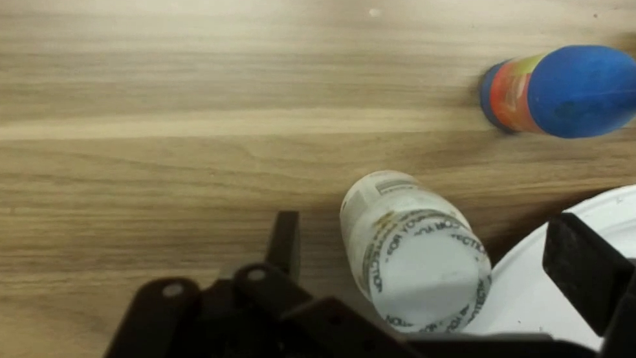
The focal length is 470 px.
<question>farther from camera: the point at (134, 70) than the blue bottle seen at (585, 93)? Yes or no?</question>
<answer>yes</answer>
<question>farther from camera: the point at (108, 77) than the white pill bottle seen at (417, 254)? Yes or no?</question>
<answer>yes</answer>
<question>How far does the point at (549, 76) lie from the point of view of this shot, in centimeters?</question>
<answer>about 15.8 centimeters</answer>
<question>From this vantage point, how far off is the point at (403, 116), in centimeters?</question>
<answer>about 22.3 centimeters</answer>
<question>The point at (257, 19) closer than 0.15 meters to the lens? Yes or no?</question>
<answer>no</answer>
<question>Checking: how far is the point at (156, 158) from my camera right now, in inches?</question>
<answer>about 8.9 inches</answer>
